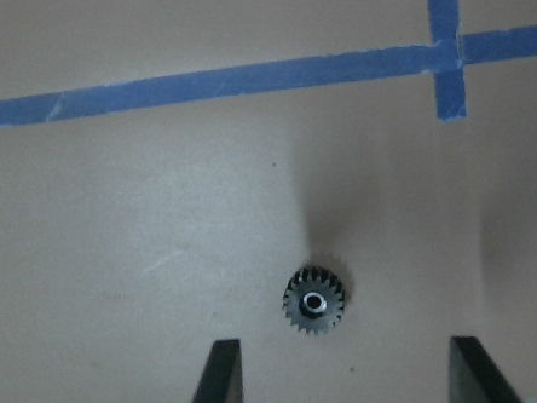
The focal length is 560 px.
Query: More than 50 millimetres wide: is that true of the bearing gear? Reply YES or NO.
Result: NO
